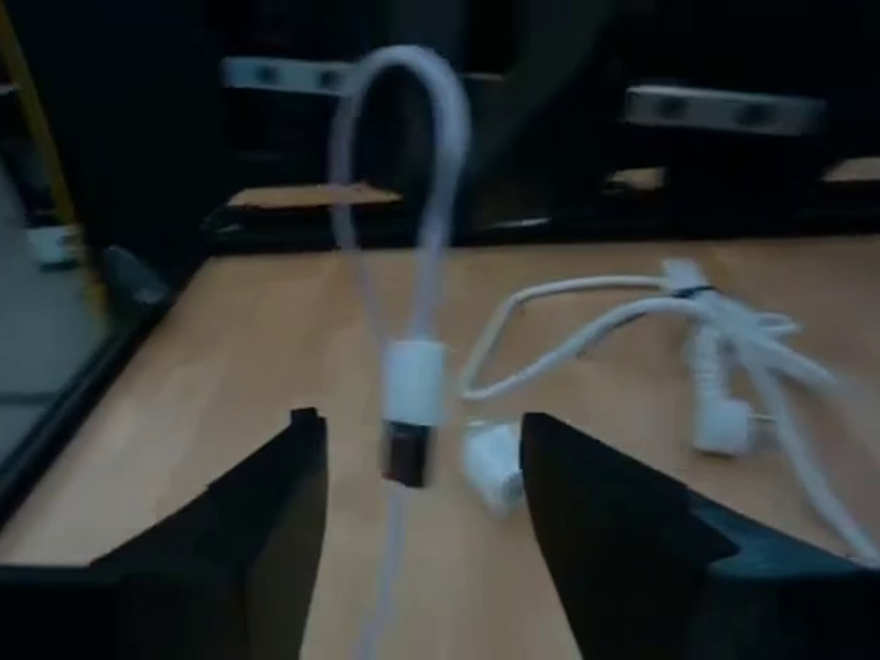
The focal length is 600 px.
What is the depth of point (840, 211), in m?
0.515
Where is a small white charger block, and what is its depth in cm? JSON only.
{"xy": [494, 459], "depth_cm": 30.5}
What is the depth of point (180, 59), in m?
1.147
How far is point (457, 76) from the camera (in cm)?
15.3
